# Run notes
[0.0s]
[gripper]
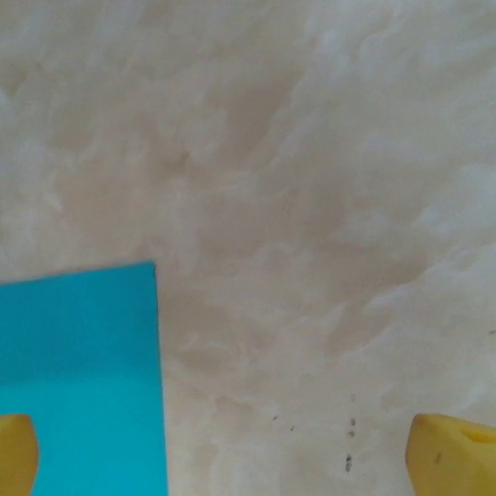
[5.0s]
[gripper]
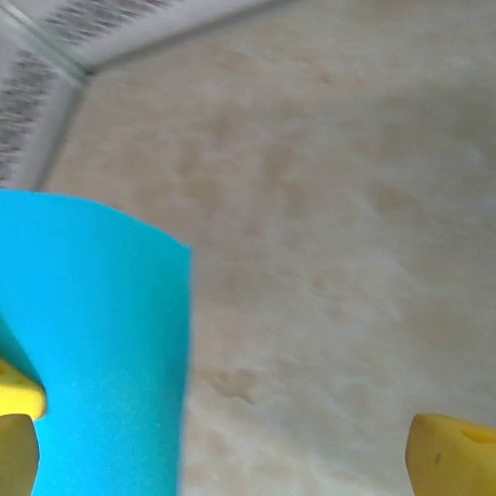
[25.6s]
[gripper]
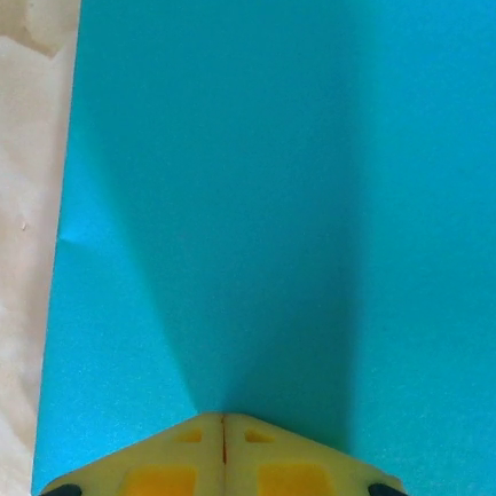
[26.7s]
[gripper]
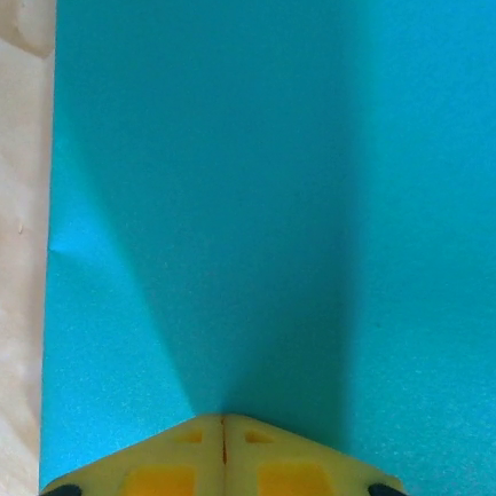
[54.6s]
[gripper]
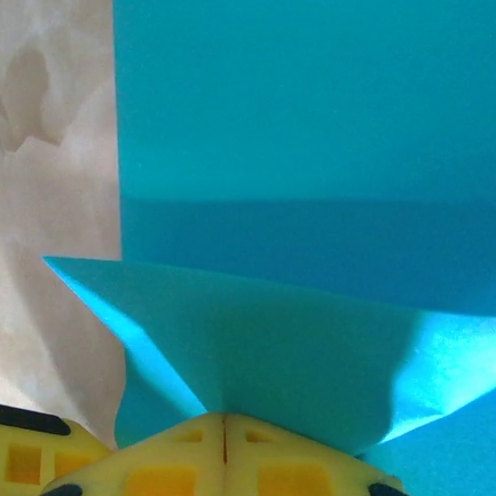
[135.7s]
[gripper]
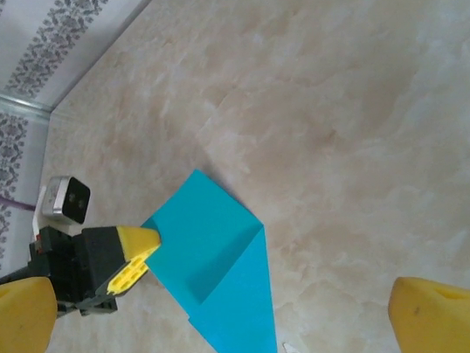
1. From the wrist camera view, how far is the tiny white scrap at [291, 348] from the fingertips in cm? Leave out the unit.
18.0
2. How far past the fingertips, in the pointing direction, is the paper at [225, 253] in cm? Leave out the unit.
16.0
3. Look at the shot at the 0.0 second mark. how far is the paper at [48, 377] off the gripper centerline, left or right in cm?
left: 9.6
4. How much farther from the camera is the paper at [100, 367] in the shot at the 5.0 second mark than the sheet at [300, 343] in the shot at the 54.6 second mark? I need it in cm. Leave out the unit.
12.8
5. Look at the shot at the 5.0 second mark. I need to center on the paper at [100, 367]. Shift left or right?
left
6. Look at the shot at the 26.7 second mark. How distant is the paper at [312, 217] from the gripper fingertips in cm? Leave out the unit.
5.0
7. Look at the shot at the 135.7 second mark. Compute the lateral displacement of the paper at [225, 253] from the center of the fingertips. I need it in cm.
right: 0.4
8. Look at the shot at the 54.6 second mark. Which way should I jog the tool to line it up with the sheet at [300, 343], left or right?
right
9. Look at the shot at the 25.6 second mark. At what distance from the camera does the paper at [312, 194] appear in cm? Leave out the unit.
7.3
